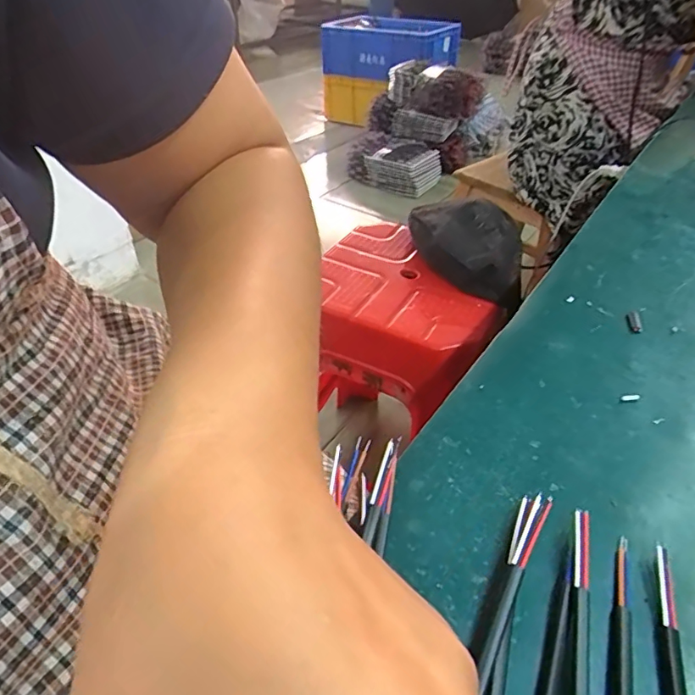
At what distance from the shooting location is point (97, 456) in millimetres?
247

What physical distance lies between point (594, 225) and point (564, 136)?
2.137 feet

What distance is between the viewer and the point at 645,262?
1.198 ft

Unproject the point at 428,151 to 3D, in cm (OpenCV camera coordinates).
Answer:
(32.2, -78.1, 209.2)

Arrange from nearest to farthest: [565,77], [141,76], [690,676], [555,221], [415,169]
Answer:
1. [690,676]
2. [141,76]
3. [565,77]
4. [555,221]
5. [415,169]

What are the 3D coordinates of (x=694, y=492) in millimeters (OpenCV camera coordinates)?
(144, 60, 218)

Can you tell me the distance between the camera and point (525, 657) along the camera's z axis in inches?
6.62

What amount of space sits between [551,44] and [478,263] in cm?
49.0

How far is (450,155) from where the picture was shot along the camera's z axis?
229.8 centimetres

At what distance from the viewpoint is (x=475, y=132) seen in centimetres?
251.0

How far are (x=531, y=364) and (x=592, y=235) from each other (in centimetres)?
16.3

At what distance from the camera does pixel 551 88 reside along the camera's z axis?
3.036ft

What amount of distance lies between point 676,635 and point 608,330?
6.87 inches

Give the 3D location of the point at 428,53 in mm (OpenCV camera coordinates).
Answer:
(367, -1330, 2382)

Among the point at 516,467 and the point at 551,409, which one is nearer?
the point at 516,467

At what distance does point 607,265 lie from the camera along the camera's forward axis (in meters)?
0.35

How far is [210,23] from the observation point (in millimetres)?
204

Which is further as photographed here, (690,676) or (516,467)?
(516,467)

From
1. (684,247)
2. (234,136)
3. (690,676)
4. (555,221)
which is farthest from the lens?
(555,221)

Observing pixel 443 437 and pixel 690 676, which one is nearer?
pixel 690 676

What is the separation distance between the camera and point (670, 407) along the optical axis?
257mm

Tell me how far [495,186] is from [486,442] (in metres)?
0.99

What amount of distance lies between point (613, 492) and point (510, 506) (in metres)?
0.04
